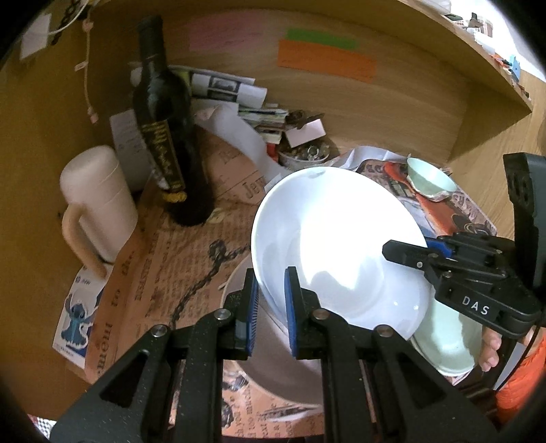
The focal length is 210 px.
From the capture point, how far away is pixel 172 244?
0.27m

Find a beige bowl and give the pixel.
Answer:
(273,367)

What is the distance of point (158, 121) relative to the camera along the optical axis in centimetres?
18.5

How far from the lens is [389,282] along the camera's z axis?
6.12 inches

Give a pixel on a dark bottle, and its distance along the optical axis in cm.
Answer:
(163, 136), 19.6 cm

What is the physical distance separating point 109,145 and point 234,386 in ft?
1.11

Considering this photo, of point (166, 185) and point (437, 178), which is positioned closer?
point (166, 185)

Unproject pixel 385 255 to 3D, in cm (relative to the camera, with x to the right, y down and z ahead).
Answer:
(9.5, 3.0, 15.7)

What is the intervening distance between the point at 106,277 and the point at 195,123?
0.721ft

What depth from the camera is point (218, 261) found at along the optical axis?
245 millimetres

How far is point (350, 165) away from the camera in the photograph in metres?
0.42

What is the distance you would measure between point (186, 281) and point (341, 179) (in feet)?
0.65

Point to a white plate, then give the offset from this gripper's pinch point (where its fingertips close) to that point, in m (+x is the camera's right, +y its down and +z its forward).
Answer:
(337, 245), offset (0.057, -0.012, 0.046)

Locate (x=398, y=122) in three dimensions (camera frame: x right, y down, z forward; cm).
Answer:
(30.3, -23.4, 39.9)

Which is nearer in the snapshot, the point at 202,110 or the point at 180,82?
the point at 180,82

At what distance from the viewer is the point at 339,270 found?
16.7cm

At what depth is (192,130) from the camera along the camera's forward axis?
22.5 cm

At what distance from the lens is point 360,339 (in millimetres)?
67

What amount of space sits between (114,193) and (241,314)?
0.681 feet

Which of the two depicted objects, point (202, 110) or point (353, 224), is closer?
point (353, 224)

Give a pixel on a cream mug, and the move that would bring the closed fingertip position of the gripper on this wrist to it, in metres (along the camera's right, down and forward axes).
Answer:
(99, 204), offset (-0.187, -0.052, 0.038)
